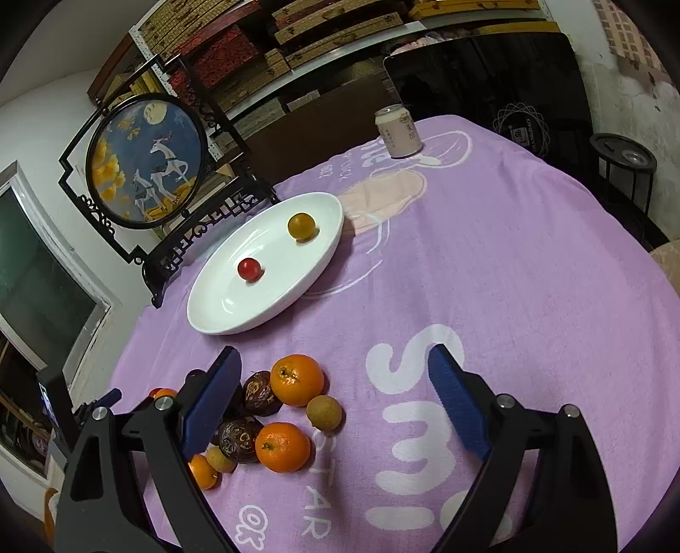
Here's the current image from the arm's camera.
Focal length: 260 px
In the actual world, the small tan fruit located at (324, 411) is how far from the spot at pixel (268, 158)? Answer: around 1225 mm
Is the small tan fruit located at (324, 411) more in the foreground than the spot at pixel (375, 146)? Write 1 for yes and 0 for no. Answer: 1
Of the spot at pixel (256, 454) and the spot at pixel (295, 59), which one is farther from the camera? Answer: the spot at pixel (295, 59)
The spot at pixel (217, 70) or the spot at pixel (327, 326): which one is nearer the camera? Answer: the spot at pixel (327, 326)
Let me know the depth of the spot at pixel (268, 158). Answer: around 1137 mm
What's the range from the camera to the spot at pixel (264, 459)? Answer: around 140 mm
